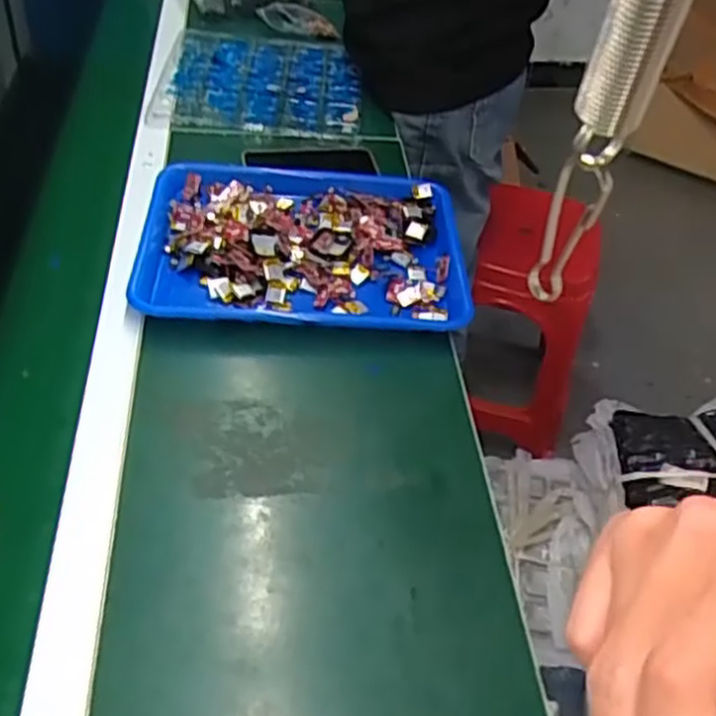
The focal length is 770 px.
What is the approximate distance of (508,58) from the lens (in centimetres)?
94.9

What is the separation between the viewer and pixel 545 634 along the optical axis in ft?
3.52

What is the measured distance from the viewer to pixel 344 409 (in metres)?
0.69

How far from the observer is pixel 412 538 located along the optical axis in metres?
0.60

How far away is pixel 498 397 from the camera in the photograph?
73.22 inches

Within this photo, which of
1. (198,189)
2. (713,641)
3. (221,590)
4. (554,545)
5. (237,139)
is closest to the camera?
(713,641)

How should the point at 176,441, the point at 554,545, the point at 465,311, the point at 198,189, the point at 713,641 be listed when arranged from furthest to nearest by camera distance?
the point at 554,545 → the point at 198,189 → the point at 465,311 → the point at 176,441 → the point at 713,641

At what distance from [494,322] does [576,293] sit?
0.44 meters

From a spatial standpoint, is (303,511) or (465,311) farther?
(465,311)

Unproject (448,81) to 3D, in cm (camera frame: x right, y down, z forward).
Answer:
(11.2, -34.3, 94.7)

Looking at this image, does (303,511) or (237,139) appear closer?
(303,511)

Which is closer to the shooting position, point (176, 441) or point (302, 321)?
point (176, 441)

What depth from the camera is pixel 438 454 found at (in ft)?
2.15

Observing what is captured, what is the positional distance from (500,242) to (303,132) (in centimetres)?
45.8

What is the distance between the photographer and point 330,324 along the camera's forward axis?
72.4cm

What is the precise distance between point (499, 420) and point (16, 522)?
101.4 centimetres

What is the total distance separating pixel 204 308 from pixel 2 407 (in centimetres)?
19.6

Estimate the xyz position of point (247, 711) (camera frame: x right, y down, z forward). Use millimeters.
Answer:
(-71, 225, 496)

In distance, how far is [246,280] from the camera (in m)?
0.75

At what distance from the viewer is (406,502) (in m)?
0.62

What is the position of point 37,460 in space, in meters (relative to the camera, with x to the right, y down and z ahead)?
(-0.262, 0.083, 0.621)

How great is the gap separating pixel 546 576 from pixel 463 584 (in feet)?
1.95

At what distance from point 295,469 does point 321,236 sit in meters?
0.28
